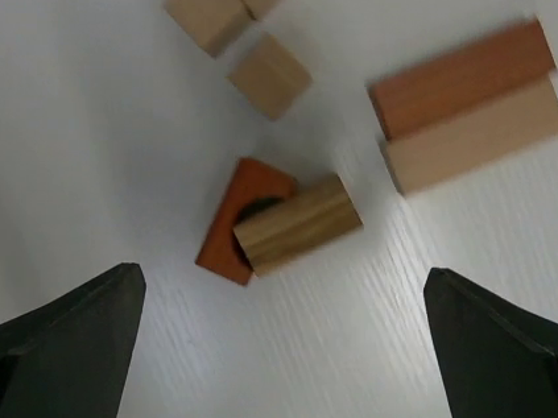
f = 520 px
Prompt: In a horizontally mirrored copy of this shot, the plain tan cube at 203,12 sits on which side of the darker tan short block at 296,224, left or right?
Response: Right

Prompt: If the picture were mirrored vertically, on which side of the darker tan short block at 296,224 would the plain tan cube at 203,12 show up, right or left?
Response: Left

